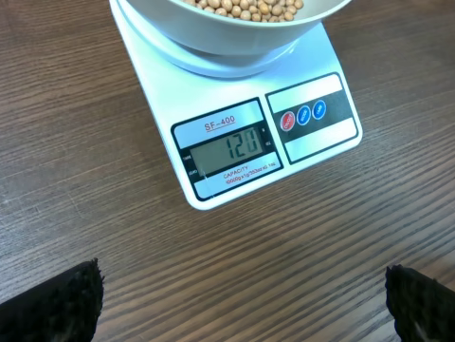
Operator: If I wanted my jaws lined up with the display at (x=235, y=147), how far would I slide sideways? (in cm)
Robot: 1.1 left
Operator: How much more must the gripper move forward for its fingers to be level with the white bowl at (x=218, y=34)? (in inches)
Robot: 3.7
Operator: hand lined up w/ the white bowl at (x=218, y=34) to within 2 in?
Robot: No
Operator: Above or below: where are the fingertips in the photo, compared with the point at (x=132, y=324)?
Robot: Above
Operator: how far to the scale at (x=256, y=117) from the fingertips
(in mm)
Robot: 148
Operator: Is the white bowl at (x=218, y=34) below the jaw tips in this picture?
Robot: No
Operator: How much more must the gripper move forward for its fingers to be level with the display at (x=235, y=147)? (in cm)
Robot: 13.3
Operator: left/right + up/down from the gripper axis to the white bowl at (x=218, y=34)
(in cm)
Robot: 1.6 left; 6.6 up
